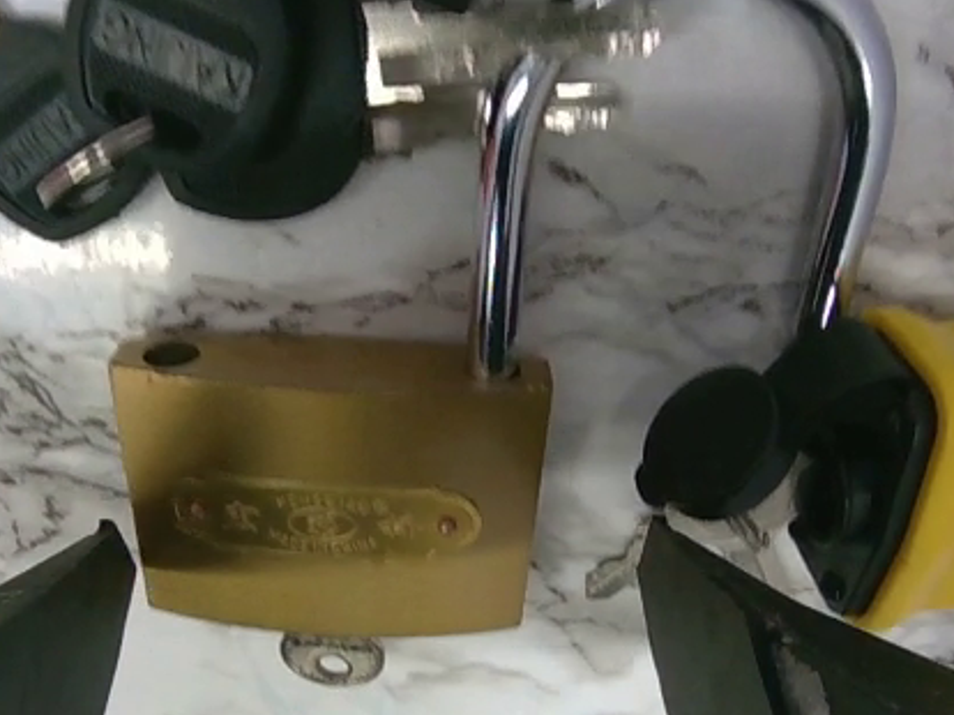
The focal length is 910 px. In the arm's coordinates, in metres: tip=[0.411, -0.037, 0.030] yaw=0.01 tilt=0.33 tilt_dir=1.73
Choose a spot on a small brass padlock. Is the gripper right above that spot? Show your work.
Small brass padlock: pixel (328, 483)
Spot straight below the gripper: (381, 549)
Gap right in the picture ≈ -0.008 m
Gap up in the picture ≈ 0.015 m
Picture right, in the arm's axes = (cos(yaw), sin(yaw)) = (cos(0.01), sin(0.01)) = (1.000, 0.010)
Picture up, in the arm's axes = (-sin(yaw), cos(yaw)) = (-0.010, 1.000)
Move = gap right × picture right + gap up × picture up = -0.008 × (1.000, 0.010) + 0.015 × (-0.010, 1.000) = (-0.008, 0.015) m
New position = tip + move = (0.411, -0.037) + (-0.008, 0.015) = (0.403, -0.022) m
Length of the move = √((-0.008)² + 0.015²) = 0.017 m
Lined up (within 0.02 m)? 0.017 < 0.02, so yes
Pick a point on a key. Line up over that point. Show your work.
Key: pixel (10, 123)
Spot straight below the gripper: (381, 549)
Gap right in the picture ≈ -0.049 m
Gap up in the picture ≈ 0.066 m
Picture right, in the arm's axes = (cos(yaw), sin(yaw)) = (cos(0.01), sin(0.01)) = (1.000, 0.010)
Picture up, in the arm's axes = (-sin(yaw), cos(yaw)) = (-0.010, 1.000)
Move = gap right × picture right + gap up × picture up = -0.049 × (1.000, 0.010) + 0.066 × (-0.010, 1.000) = (-0.050, 0.066) m
New position = tip + move = (0.411, -0.037) + (-0.050, 0.066) = (0.361, 0.029) m
Length of the move = √((-0.050)² + 0.066²) = 0.083 m
Already lined up (within 0.02 m)? 0.083 ≥ 0.02, so no
